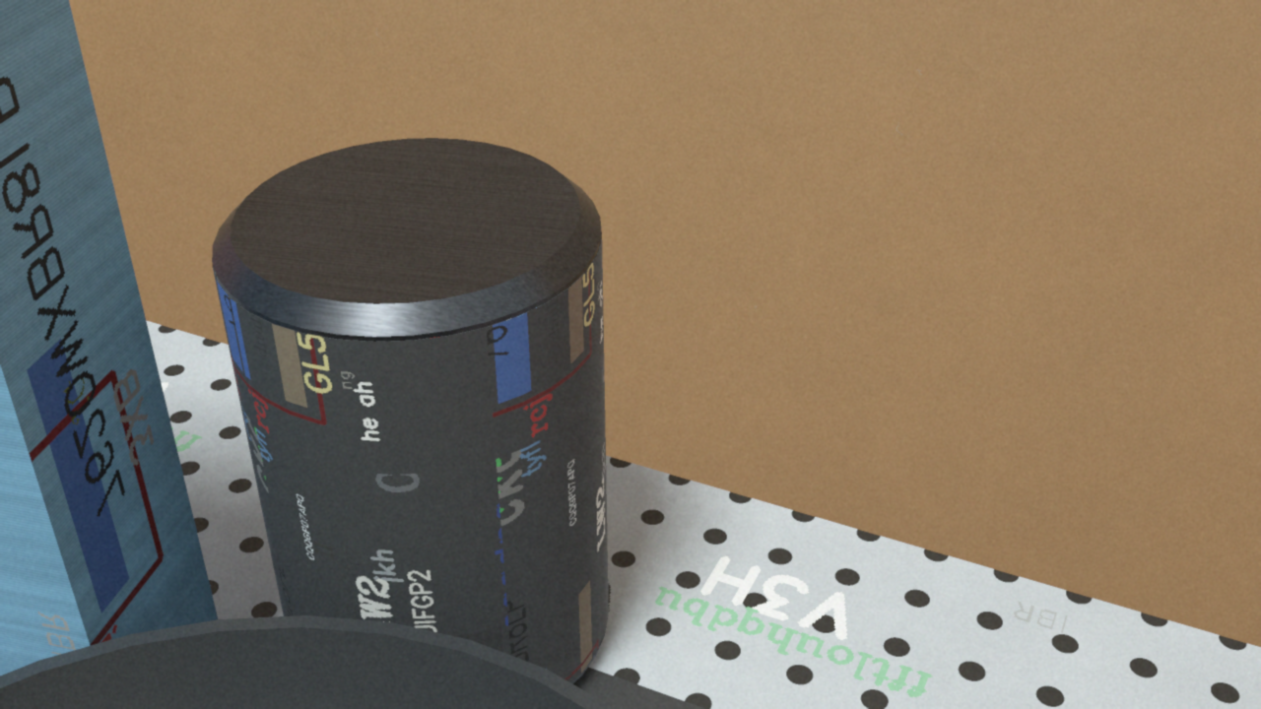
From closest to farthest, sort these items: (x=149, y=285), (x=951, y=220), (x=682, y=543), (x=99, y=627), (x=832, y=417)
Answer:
(x=99, y=627) → (x=682, y=543) → (x=951, y=220) → (x=832, y=417) → (x=149, y=285)

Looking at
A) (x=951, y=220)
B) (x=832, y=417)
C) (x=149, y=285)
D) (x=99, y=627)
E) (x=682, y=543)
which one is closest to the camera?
(x=99, y=627)

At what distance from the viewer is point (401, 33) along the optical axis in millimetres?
596

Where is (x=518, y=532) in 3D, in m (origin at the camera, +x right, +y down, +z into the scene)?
(-0.022, 0.035, 0.266)

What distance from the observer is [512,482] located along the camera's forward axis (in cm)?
25.9

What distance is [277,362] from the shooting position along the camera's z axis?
0.243 m

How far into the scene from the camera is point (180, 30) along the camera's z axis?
0.652 m

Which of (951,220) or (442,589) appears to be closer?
(442,589)

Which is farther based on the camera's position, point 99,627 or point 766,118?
point 766,118

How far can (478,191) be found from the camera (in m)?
0.268

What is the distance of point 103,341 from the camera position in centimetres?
24.0

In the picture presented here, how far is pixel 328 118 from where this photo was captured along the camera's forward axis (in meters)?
0.640

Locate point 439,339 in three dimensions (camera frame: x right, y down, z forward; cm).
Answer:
(-3.3, -0.3, 23.5)

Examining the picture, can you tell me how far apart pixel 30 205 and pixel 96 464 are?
5.1 centimetres

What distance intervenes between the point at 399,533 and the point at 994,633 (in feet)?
0.480

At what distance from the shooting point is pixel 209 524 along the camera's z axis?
1.158 ft

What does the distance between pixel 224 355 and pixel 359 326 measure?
19.9 centimetres

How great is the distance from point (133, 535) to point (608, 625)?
114 mm

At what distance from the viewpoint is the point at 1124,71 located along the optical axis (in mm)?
471

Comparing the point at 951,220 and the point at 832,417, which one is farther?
the point at 832,417

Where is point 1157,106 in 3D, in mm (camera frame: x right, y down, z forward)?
(182, -86, 473)

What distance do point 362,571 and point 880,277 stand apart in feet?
1.104

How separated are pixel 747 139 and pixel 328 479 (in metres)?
0.331
